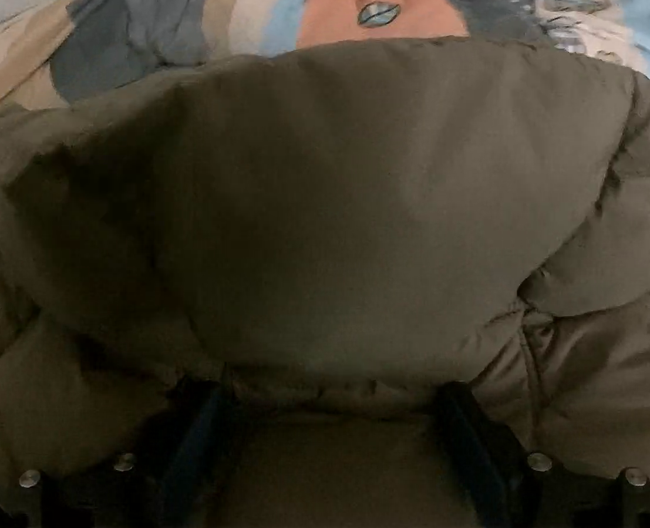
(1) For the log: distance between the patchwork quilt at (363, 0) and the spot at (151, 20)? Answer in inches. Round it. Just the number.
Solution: 8
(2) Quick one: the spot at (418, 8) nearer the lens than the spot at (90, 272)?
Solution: no
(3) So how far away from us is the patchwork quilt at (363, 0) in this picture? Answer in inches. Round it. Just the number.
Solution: 11
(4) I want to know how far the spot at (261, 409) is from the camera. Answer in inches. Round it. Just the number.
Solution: 4
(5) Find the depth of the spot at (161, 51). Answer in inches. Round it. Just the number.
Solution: 12
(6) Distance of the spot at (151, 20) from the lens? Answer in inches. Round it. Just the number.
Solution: 11
